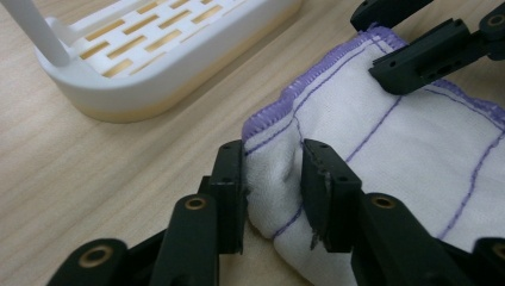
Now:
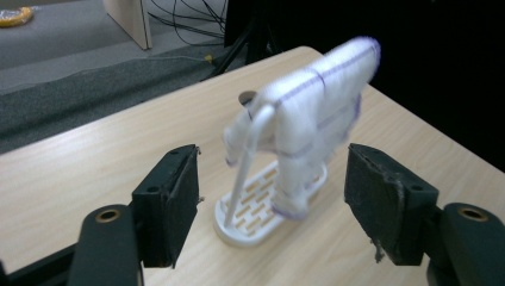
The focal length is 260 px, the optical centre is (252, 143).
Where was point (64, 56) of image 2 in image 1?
out of view
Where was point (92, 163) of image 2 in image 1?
out of view
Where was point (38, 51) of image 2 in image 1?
out of view
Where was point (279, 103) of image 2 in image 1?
moved
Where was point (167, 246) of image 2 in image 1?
on the gripper
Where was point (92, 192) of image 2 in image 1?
out of view
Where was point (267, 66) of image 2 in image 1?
out of view
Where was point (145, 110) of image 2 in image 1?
out of view
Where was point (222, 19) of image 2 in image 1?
out of view
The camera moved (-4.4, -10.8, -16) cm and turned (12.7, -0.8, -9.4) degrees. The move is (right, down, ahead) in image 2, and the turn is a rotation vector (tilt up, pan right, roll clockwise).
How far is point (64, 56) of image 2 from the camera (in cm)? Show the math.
In image 1: out of view, so can't triangulate
Estimated depth ≈ 141.8 cm
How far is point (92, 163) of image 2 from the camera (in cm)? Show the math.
In image 1: out of view, so can't triangulate
Estimated depth ≈ 32.1 cm
